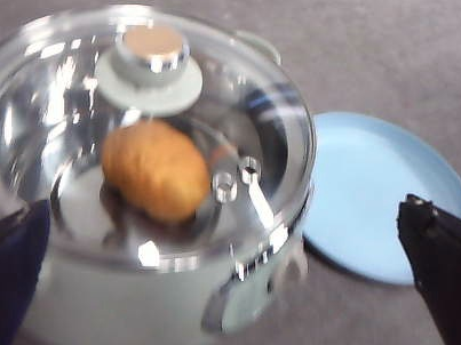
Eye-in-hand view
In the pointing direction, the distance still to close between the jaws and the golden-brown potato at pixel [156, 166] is 21.8 centimeters.
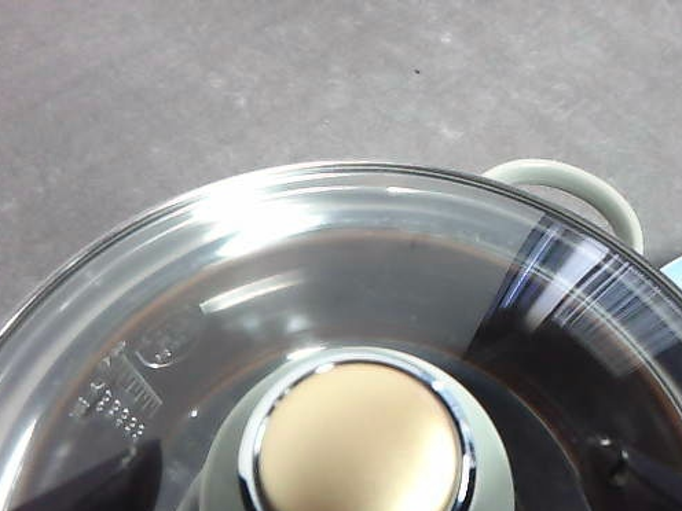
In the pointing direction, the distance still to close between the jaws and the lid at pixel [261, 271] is 9.9 centimeters.
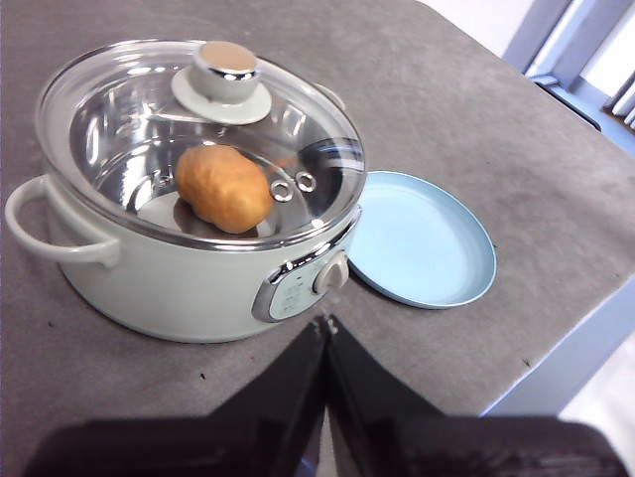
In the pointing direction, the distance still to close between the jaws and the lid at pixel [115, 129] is 26.1 centimeters.
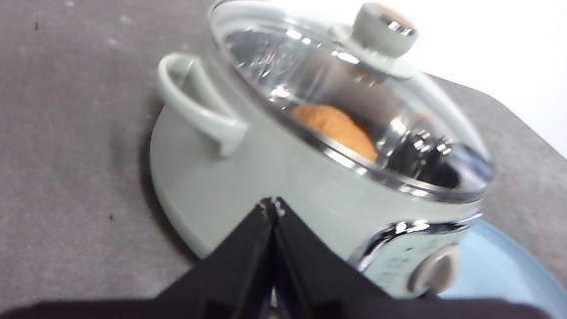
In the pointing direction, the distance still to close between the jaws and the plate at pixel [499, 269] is 27.8 centimeters.
